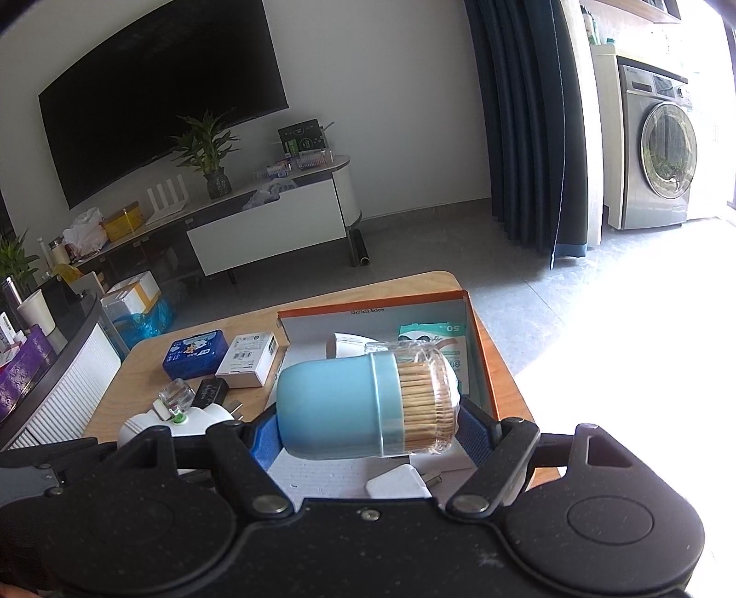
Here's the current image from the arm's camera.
Estimate the camera's range to pixel (226, 323). Use m. Round it. Reply in plain English.
The camera sees pixel (226, 323) at a depth of 0.5 m.

Depth check: which is nearer the camera, pixel (428, 575) or pixel (226, 264)? Reply in plain English.
Of pixel (428, 575) and pixel (226, 264), the shallower in depth is pixel (428, 575).

If you stretched a string from pixel (372, 263) straight to pixel (521, 48), how long would it be in m? Round it. Reply in plain English.
The actual distance between pixel (372, 263) and pixel (521, 48) is close to 1.0 m.

